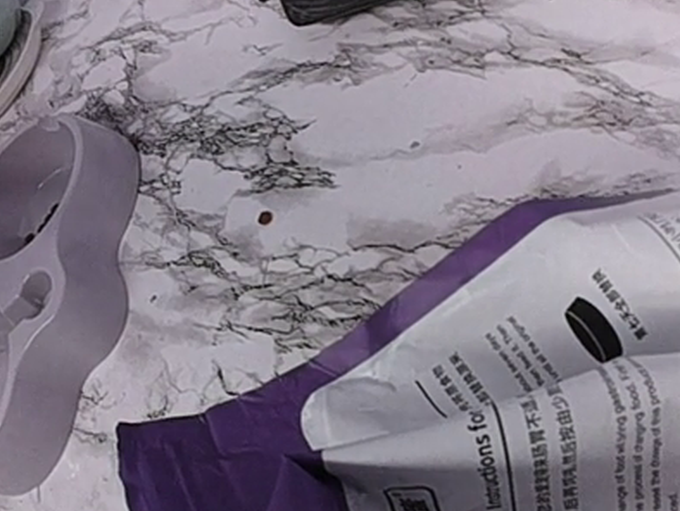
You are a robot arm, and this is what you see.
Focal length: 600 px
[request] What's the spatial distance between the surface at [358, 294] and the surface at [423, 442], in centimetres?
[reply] About 23.7 centimetres
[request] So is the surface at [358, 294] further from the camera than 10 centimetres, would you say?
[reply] Yes
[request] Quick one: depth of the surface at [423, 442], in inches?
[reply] About 4.0 inches
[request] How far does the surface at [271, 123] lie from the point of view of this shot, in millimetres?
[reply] About 415 millimetres
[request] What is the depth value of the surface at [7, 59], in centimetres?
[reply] About 59.2 centimetres
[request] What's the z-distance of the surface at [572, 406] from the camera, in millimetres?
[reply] About 99 millimetres
